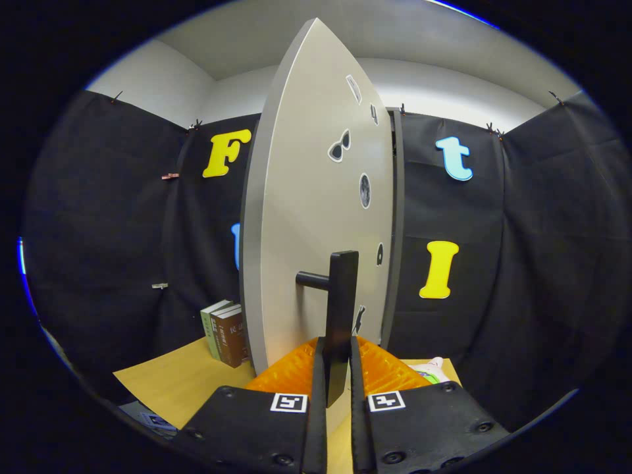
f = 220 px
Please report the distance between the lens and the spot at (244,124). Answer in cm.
Maybe 90.4cm.
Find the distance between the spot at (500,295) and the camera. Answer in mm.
Approximately 650mm.
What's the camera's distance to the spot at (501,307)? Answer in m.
That's 0.630m.
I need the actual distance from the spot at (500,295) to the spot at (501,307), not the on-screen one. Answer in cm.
Somewhere around 6.4cm.
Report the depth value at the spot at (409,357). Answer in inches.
The camera is 31.5in from the spot at (409,357).
